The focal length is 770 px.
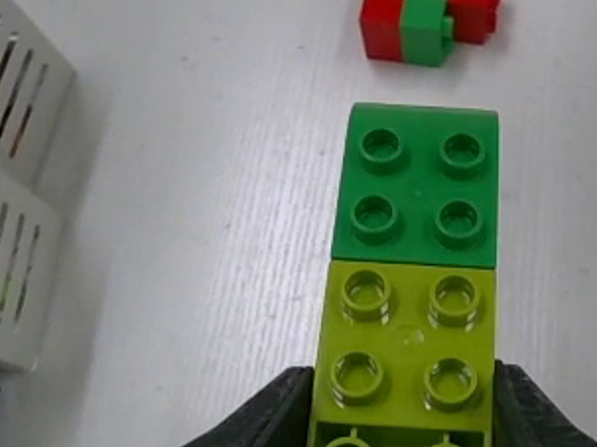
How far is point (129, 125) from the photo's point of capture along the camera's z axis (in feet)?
1.339

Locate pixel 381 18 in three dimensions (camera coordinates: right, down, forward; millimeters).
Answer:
(39, -94, 365)

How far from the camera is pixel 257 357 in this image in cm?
35.2

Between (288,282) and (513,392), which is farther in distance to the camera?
(288,282)

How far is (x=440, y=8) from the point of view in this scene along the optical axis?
36.0 cm

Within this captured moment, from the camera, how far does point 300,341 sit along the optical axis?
1.149 feet

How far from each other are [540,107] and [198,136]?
0.553ft

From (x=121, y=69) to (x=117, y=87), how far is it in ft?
0.033

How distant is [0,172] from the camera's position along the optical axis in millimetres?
346

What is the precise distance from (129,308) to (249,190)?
0.079 metres

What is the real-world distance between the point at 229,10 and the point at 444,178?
0.970 feet

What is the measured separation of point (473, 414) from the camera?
0.409ft

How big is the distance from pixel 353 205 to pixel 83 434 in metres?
0.254

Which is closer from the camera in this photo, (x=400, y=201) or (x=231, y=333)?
(x=400, y=201)

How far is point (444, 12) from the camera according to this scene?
0.363 metres

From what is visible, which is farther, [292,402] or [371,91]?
[371,91]

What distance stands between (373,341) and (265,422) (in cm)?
3.1

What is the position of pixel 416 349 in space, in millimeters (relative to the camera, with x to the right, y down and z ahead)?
(21, 22, 133)

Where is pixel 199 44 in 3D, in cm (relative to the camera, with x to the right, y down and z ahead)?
(-4.8, -9.1, 41.7)

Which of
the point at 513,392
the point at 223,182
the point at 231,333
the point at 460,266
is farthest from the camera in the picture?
the point at 223,182

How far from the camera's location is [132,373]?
1.185ft

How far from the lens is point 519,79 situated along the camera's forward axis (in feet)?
1.229

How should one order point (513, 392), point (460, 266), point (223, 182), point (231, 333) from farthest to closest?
point (223, 182)
point (231, 333)
point (460, 266)
point (513, 392)
